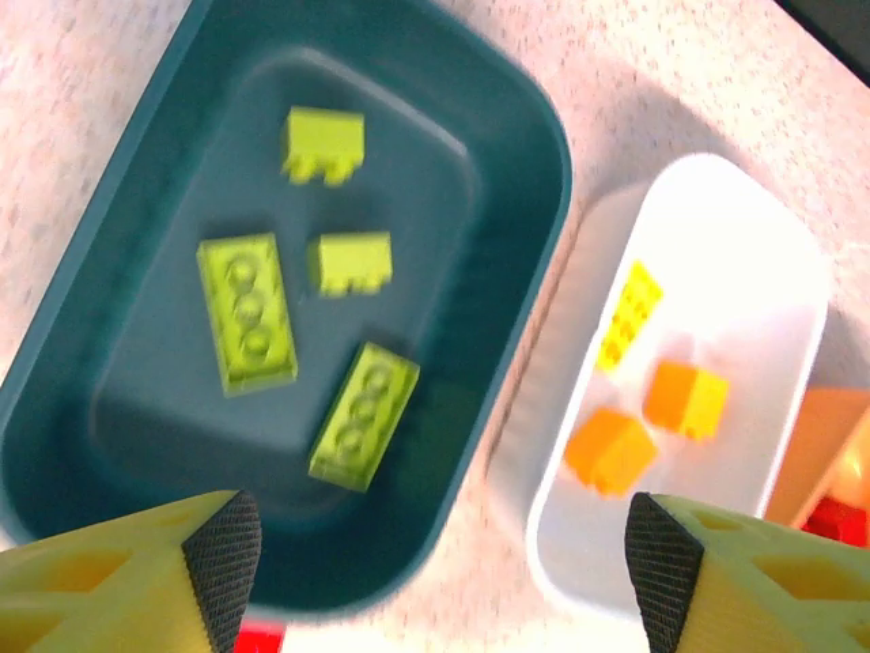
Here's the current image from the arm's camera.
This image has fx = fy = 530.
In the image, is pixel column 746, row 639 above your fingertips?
No.
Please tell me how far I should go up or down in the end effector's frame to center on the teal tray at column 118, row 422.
The gripper's vertical error to the teal tray at column 118, row 422, expressed in its own frame, is 6.7 cm down.
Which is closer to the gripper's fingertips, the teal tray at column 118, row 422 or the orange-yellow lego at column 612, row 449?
It's the teal tray.
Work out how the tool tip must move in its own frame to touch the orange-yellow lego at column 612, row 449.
The gripper should go 9.7 cm right, 12.7 cm down and 17.0 cm forward.
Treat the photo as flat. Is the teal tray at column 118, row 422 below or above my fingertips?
The teal tray at column 118, row 422 appears above the fingertips in the photo.
